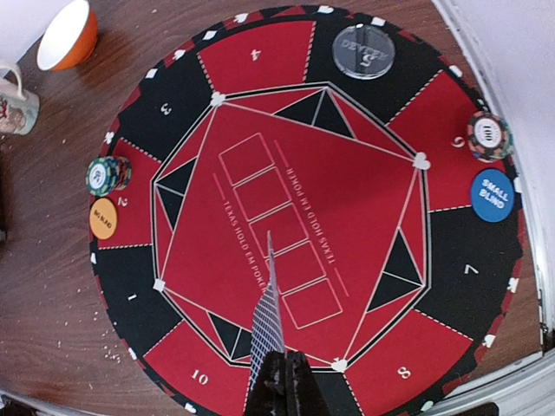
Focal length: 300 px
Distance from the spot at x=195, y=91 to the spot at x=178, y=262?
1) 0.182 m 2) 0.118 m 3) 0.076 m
1
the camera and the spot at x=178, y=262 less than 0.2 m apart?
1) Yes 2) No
2
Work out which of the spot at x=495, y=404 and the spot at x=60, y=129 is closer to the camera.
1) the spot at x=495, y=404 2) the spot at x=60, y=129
1
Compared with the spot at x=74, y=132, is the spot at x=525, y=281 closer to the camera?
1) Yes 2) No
1
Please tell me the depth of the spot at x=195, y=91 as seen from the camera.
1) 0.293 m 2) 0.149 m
1
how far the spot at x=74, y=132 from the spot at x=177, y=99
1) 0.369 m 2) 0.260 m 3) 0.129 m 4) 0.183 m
4
